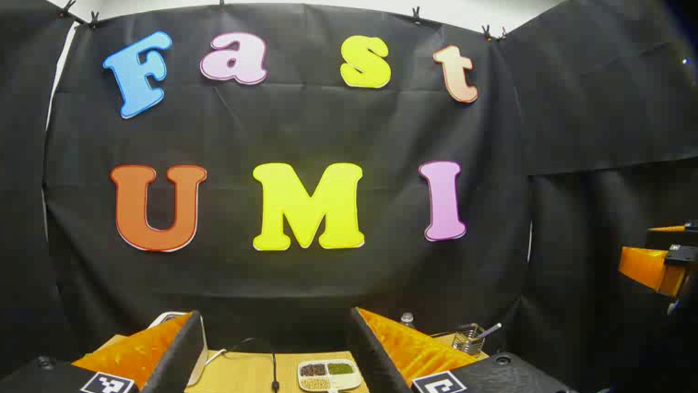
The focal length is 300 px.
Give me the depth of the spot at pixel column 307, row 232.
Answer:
about 0.842 metres
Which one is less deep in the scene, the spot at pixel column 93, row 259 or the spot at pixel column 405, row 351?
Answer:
the spot at pixel column 405, row 351
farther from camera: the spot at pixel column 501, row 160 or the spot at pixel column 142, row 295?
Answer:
the spot at pixel column 501, row 160
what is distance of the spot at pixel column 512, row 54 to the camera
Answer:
about 1.062 metres
